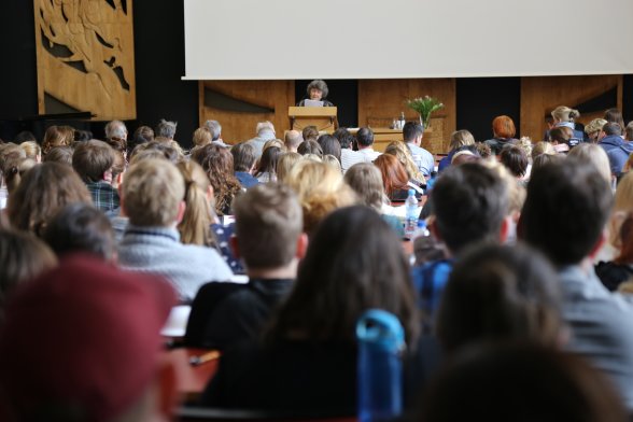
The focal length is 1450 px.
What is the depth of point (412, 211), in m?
7.899
